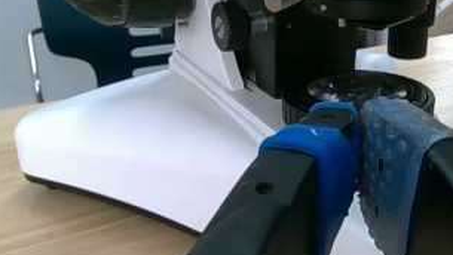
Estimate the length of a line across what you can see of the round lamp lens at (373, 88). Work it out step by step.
Actual span ≈ 4.3 cm
Opposite edges: (308, 88), (409, 88)
Span in pixels = 409 − 308 = 101 px
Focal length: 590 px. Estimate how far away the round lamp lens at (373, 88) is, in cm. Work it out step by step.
Distance from the camera = focal length × actual span / span in pixels = 590 × 4.3 / 101 = 25.1 cm
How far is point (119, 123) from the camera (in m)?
0.30
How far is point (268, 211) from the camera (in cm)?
8.6
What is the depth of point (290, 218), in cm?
9.0
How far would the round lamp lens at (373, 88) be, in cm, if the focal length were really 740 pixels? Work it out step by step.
Distance from the camera = focal length × actual span / span in pixels = 740 × 4.3 / 101 = 31.5 cm
